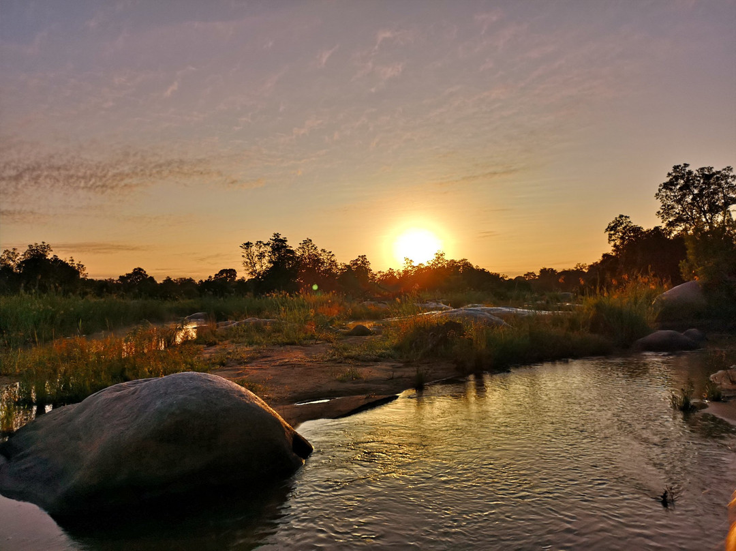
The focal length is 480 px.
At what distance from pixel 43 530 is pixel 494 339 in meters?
8.39

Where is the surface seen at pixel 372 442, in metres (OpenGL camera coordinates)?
(0.05, -1.73, -5.02)

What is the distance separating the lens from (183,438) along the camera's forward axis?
3975 mm

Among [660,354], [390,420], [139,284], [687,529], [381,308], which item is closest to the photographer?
[687,529]

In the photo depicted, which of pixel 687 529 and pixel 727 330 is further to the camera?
pixel 727 330

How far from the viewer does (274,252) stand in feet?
164

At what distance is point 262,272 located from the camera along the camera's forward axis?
4994 cm

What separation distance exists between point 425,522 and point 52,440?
11.2 ft

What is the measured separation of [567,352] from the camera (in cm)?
1066

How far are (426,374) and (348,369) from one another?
1378 mm

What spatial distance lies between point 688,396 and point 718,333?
32.3 ft

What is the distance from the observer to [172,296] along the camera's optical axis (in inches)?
1174

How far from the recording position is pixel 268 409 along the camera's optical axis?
4582mm

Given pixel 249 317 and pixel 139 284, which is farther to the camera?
pixel 139 284

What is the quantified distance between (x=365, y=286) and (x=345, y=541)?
48.9 meters

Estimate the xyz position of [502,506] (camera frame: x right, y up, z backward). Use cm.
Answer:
(100, -171, -357)

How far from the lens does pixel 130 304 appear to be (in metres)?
18.6

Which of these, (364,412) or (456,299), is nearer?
(364,412)

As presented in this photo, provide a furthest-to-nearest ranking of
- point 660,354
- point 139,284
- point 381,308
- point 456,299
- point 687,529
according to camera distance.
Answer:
1. point 139,284
2. point 456,299
3. point 381,308
4. point 660,354
5. point 687,529

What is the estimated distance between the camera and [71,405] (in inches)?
195

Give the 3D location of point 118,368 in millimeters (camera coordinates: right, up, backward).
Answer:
(-3800, -1419, -7359)

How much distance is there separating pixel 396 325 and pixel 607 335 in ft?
17.6

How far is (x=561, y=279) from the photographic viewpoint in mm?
16594
